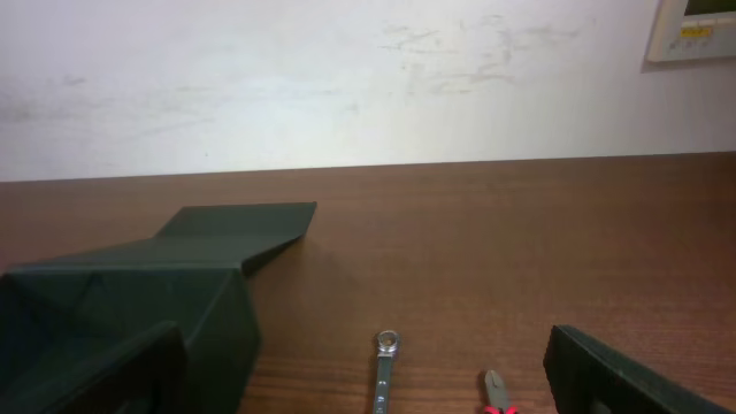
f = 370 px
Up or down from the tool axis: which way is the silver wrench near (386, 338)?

down

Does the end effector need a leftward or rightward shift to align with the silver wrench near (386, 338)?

right

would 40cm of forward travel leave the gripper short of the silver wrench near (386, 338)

no

